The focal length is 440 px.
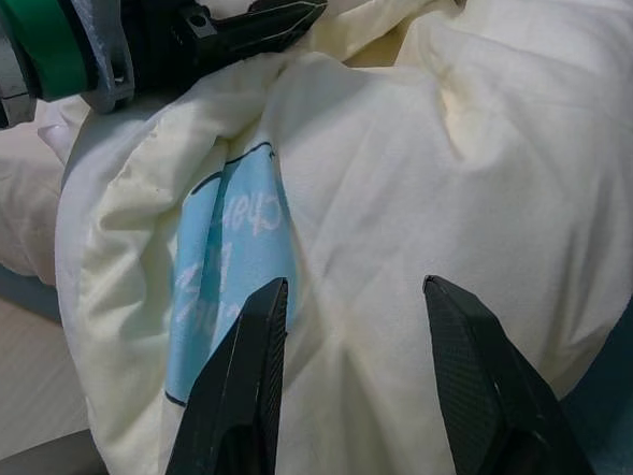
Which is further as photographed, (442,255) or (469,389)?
(442,255)

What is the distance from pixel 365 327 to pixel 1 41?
0.162 metres

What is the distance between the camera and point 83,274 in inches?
6.11

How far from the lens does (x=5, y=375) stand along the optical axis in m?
0.876

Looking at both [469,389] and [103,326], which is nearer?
[469,389]

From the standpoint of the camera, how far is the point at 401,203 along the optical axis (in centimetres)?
15.9

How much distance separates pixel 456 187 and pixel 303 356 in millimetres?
79

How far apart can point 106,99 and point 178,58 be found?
0.035m

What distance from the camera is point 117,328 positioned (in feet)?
0.496

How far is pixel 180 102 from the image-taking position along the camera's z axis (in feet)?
0.599

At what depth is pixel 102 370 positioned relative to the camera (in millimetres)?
148

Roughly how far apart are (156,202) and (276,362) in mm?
104

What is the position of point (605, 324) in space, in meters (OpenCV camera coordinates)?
(0.108, 0.032, 0.164)

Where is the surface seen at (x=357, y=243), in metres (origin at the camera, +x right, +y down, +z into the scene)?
(0.015, 0.002, 0.160)

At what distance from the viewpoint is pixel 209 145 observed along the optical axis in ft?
0.572

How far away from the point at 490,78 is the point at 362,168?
6.7 centimetres

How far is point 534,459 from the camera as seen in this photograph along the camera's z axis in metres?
0.066

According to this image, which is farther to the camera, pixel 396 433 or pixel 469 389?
pixel 396 433

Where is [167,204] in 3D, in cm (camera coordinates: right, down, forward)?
(-5.8, -1.3, 16.9)

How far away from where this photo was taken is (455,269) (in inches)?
5.88
